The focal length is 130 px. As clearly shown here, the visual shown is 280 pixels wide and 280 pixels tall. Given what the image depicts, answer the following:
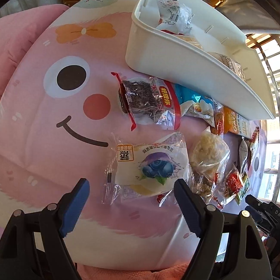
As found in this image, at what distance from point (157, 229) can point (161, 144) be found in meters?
0.14

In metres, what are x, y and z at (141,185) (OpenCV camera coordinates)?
(0.002, 0.045, 0.128)

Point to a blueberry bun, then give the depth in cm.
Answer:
(152,168), 12.5 cm

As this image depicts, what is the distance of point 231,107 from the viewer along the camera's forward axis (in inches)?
7.92

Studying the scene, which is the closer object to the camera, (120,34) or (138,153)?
(138,153)

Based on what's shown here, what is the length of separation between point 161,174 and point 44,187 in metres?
0.14

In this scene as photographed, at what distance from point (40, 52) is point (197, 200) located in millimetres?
273

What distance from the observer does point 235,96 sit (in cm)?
15.7

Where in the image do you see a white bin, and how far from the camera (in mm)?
(174, 62), 130 mm

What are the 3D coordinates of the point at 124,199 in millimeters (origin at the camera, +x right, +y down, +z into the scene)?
(-20, 75, 155)

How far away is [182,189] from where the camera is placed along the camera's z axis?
9.3 centimetres

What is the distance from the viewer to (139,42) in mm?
108

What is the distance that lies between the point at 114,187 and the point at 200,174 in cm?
11.1

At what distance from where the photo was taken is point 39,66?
0.432 feet

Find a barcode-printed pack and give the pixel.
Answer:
[231, 62]

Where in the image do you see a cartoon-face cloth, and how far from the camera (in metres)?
(49, 150), 0.134 metres

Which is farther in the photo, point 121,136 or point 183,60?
point 121,136

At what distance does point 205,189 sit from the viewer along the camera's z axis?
152 millimetres

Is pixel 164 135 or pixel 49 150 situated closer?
pixel 49 150

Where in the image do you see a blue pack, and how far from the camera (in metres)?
(197, 103), 0.170 metres

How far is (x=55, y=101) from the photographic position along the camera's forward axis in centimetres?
13.9

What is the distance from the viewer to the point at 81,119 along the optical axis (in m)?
0.15
